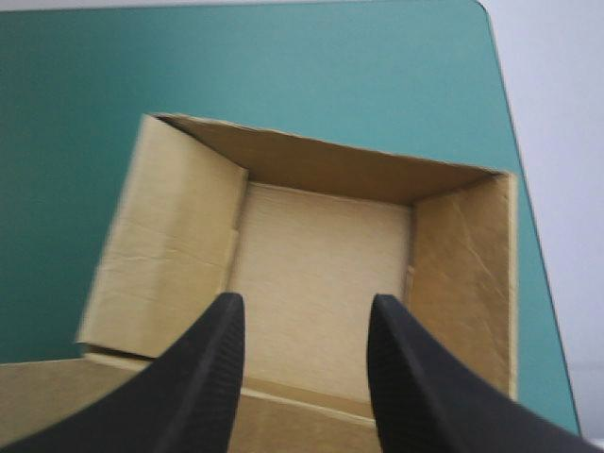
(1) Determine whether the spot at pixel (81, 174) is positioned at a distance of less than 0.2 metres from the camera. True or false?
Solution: false
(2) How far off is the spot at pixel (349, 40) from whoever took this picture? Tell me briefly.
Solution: Depth: 0.434 metres.
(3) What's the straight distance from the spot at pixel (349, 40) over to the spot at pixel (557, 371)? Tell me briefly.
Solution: Best guess: 0.321 metres.
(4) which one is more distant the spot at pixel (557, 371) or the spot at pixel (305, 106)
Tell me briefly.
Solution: It's the spot at pixel (305, 106).
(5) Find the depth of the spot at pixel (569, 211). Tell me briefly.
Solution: 0.419 metres from the camera.
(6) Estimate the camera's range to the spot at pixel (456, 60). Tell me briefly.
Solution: Depth: 0.428 metres.
